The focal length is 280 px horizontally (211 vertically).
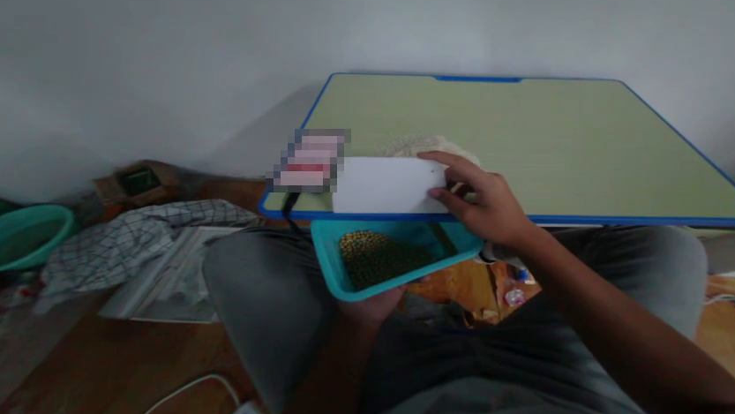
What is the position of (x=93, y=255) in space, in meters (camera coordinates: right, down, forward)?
(-0.778, 0.165, 1.034)

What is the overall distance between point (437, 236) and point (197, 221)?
2.994 ft

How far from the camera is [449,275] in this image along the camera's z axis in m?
0.961

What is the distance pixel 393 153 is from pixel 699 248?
515 millimetres

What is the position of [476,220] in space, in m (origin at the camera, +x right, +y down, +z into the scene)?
(0.105, 0.018, 0.264)

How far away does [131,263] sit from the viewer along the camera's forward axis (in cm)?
99.7

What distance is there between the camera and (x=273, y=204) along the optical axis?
0.369 m

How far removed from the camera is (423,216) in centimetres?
32.1

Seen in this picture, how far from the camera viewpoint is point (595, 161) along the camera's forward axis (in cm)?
41.5

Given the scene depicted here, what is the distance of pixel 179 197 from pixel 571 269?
1.295 meters

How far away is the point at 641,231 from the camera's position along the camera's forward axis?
1.359 ft

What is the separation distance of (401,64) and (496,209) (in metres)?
0.535

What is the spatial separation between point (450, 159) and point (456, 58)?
460 mm

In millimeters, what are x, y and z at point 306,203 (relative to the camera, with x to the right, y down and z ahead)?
(-71, -8, 364)

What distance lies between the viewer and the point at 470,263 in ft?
3.140

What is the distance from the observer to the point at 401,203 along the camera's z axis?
322mm

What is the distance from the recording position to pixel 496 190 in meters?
0.255
